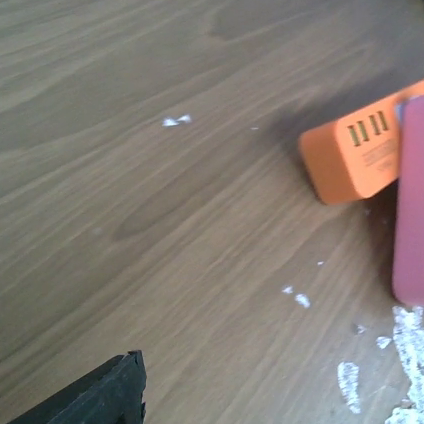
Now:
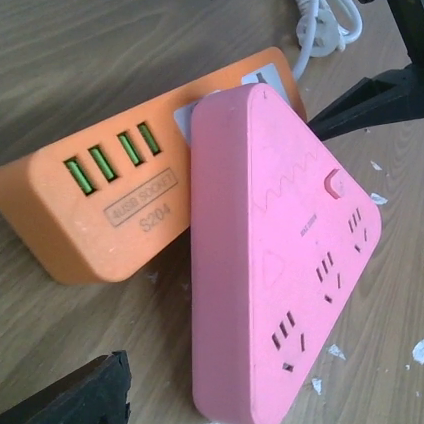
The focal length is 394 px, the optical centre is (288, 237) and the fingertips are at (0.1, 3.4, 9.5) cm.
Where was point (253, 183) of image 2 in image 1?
out of view
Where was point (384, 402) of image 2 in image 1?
out of view
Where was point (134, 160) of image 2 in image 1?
[375, 132]
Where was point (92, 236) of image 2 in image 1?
[356, 169]
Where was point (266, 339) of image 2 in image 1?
out of view
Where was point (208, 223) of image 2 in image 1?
[414, 172]
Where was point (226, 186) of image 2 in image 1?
out of view
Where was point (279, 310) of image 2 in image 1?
out of view
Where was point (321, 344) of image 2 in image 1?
out of view
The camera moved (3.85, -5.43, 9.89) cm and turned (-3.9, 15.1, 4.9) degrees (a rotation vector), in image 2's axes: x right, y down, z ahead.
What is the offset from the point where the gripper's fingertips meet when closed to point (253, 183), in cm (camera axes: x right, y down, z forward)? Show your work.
Same point in image 1: out of view, so can't triangulate
Estimated depth ~ 14.4 cm
Right of the camera = (x - centre x) * depth / focal length = (253 - 288) * 14.4 / 394 = -1.3 cm
Down from the camera = (y - centre y) * depth / focal length = (183 - 237) * 14.4 / 394 = -2.0 cm
Offset = (right, down, depth) - fingertips = (-1.3, -2.0, 14.4) - (0.1, 3.4, 9.5) = (-1.4, -5.4, 4.9) cm
Is that point where the fingertips would close? no
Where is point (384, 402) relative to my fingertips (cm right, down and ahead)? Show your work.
Same point in image 1: out of view, so can't triangulate
Estimated depth ~ 23.5 cm
Right of the camera = (x - centre x) * depth / focal length = (384 - 288) * 23.5 / 394 = 5.7 cm
Down from the camera = (y - centre y) * depth / focal length = (402 - 237) * 23.5 / 394 = 9.8 cm
Offset = (right, down, depth) - fingertips = (5.7, 9.8, 23.5) - (0.1, 3.4, 9.5) = (5.6, 6.4, 14.0) cm
Is that point where the fingertips would close? no
